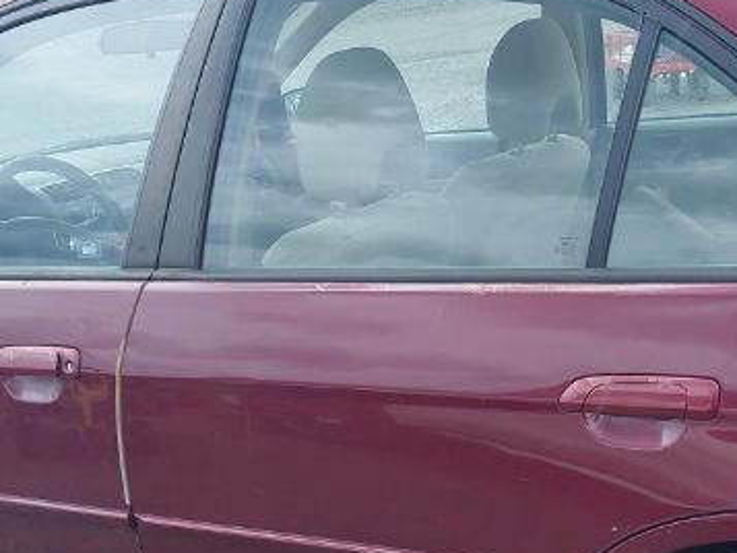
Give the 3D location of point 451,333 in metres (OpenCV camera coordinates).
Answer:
(0.13, 0.09, 2.35)

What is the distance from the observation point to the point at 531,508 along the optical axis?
2.27m

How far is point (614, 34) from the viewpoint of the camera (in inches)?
93.8

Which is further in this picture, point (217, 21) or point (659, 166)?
point (217, 21)

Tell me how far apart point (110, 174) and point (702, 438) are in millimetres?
1407

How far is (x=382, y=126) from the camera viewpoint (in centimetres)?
277

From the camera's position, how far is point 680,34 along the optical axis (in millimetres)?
2285

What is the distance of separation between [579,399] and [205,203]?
886 millimetres

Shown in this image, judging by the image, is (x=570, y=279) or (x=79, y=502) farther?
(x=79, y=502)

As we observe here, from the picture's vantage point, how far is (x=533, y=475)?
7.40 feet

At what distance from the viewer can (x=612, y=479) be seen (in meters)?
2.18

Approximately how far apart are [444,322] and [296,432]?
34 cm

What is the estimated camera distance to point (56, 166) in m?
3.16

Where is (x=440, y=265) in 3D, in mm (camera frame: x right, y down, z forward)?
(123, -18, 2466)

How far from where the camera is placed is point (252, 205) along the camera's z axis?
2.72 meters

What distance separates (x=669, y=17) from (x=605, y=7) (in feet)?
0.43

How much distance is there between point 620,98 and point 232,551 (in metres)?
1.08

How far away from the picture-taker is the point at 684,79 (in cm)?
227

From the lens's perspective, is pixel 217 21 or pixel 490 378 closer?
pixel 490 378

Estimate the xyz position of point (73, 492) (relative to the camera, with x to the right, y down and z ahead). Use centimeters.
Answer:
(-58, 42, 283)

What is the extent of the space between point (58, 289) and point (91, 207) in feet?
0.74
